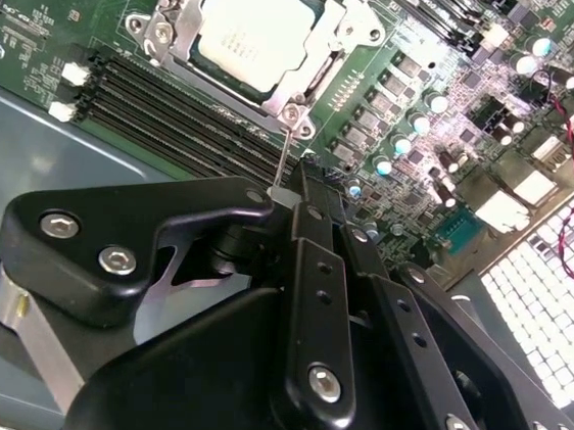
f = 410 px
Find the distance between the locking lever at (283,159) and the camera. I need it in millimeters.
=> 213 millimeters
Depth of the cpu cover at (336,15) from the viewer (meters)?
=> 0.175 meters
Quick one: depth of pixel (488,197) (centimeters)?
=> 20.3 centimeters
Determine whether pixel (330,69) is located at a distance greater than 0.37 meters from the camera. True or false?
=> false
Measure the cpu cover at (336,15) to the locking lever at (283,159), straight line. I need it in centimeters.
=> 7.3 centimeters
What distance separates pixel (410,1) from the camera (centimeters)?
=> 17.7 centimeters
